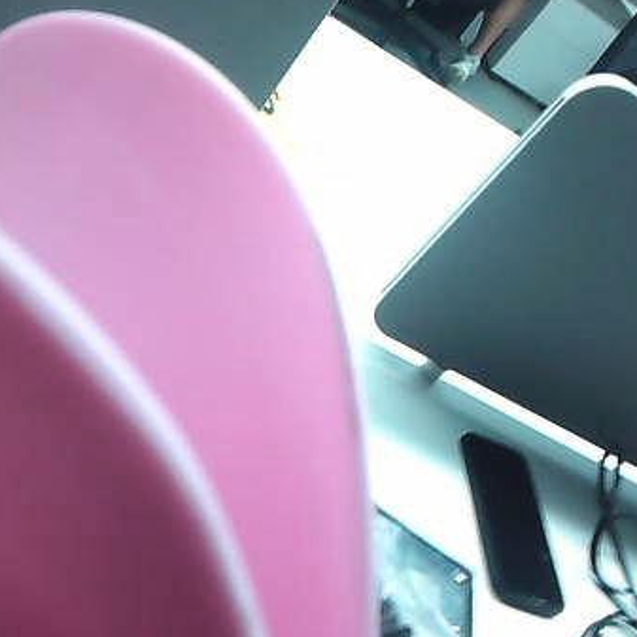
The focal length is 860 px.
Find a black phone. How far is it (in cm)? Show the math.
Position in the image: (513, 522)
Opposite edges: (486, 438), (532, 613)
Span in the image = √((532 − 486)² + (613 − 438)²) = 181 px
Physical span ≈ 16.6 cm
Depth = focal length × physical span ÷ span in the image = 860 × 16.6 ÷ 181 = 78.9 cm
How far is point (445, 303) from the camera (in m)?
0.812
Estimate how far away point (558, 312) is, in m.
0.808
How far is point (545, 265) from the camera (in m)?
0.778
